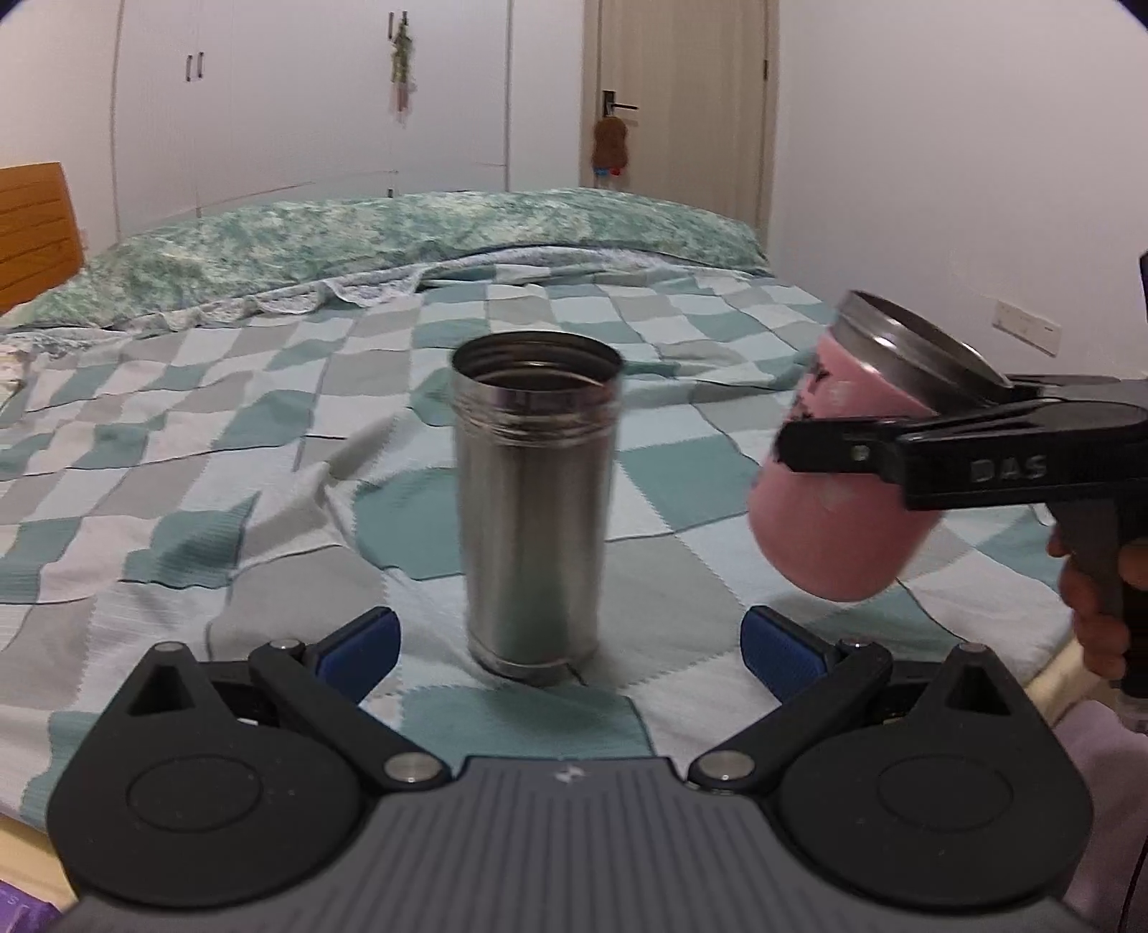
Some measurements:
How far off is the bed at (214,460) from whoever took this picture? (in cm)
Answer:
Maybe 40 cm.
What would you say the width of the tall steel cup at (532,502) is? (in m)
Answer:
Approximately 0.06 m.
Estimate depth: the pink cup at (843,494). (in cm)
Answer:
Looks like 18 cm.
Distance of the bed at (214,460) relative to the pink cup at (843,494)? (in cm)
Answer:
Just about 48 cm.
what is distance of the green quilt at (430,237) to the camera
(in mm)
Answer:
Approximately 911 mm.
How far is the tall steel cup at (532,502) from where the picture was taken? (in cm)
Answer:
Roughly 18 cm from the viewpoint.
